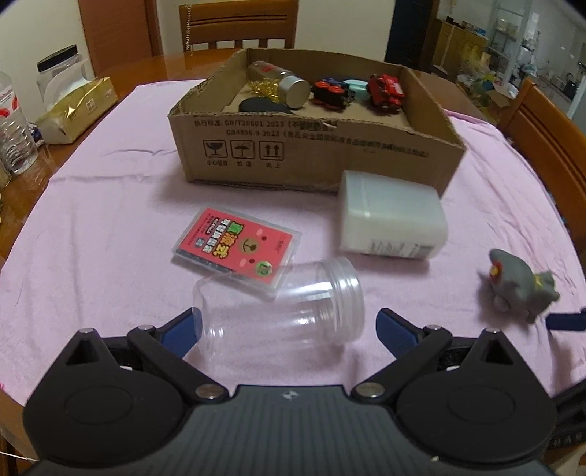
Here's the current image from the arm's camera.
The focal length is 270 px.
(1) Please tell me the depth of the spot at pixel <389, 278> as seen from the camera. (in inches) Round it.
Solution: Approximately 8 inches.
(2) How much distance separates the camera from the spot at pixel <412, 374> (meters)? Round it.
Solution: Approximately 0.07 meters.
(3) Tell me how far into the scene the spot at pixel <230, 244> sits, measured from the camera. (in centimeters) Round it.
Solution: Approximately 20 centimeters.
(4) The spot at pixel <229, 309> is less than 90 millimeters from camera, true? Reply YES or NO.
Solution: NO.
